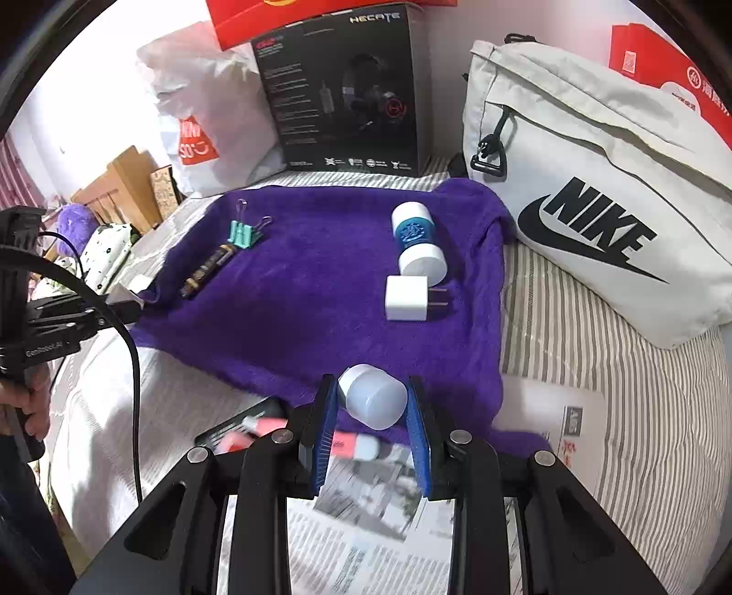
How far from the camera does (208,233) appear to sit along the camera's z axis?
0.973ft

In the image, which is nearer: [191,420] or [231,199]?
[191,420]

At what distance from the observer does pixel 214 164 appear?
0.330m

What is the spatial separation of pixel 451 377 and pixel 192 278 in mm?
275

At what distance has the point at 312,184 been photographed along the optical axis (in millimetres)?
363

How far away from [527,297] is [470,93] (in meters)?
0.198

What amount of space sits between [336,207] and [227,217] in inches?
5.97

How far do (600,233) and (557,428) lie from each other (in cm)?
14.9

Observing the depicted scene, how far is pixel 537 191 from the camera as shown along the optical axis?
0.620ft

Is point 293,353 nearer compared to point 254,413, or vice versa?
point 254,413

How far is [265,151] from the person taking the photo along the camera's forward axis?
1.190 ft

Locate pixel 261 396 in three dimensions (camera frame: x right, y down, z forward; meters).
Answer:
(-0.081, 0.062, 0.188)

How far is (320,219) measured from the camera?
0.962ft

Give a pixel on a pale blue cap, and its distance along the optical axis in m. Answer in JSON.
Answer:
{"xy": [374, 396], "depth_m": 0.102}

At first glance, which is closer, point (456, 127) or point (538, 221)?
point (538, 221)

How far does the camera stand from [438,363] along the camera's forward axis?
0.186m

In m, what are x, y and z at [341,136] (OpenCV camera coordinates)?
(-0.041, -0.233, 0.322)

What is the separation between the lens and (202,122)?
25.7 cm
